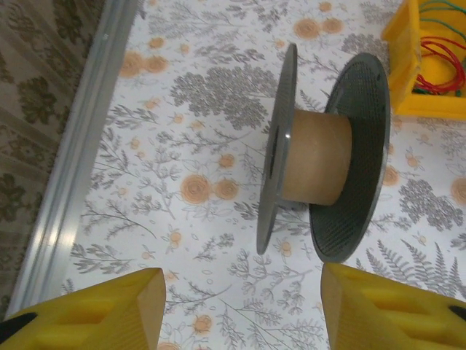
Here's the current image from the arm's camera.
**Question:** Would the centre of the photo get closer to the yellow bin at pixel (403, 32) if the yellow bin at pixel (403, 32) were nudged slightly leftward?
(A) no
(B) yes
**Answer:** B

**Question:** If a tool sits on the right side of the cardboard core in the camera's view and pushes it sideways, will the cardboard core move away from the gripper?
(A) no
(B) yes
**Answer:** A

